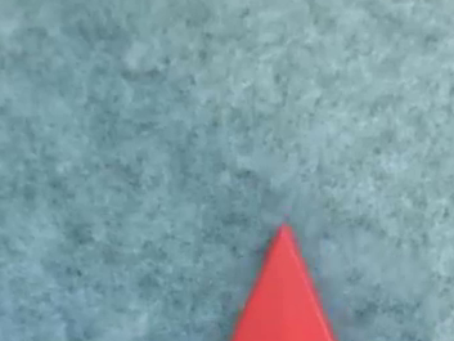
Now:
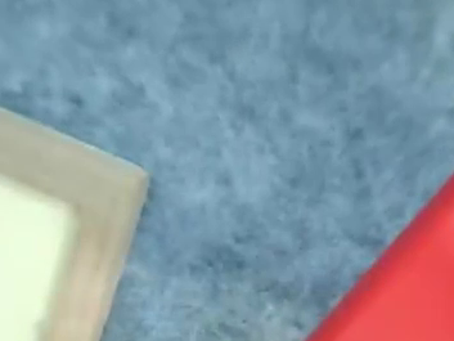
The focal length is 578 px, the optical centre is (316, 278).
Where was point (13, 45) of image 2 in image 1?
out of view
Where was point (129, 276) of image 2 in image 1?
out of view
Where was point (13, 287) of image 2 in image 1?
out of view
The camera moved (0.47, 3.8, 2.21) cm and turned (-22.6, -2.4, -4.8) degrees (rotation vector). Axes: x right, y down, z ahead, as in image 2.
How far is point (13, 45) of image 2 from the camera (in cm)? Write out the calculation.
In image 1: out of view, so can't triangulate
Depth by eye ≈ 11.5 cm
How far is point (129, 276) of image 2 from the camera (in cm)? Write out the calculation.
In image 1: out of view, so can't triangulate
Depth by eye ≈ 13.4 cm
